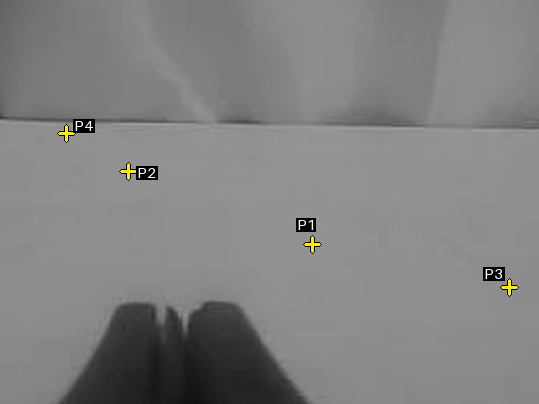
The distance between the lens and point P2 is 0.629 m.
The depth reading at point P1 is 0.571 m.
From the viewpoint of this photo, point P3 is 0.551 m away.
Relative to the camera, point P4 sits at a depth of 0.668 m.
